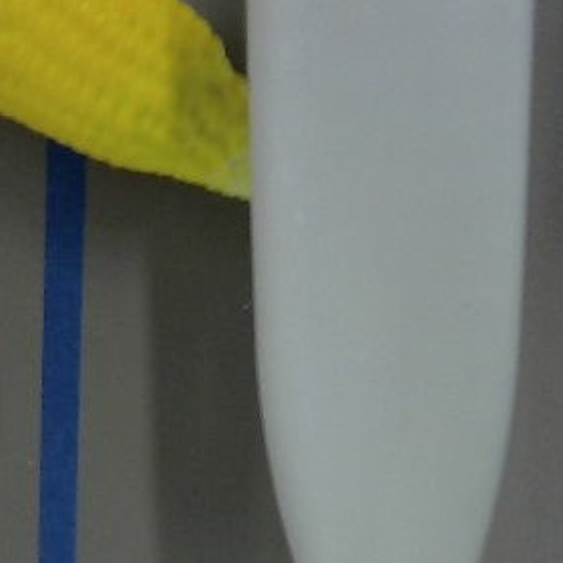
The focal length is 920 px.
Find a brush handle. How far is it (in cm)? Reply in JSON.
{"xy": [386, 4], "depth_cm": 10.4}
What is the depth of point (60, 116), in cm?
18.8
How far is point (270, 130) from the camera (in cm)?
11.1
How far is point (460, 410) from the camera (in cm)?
11.3
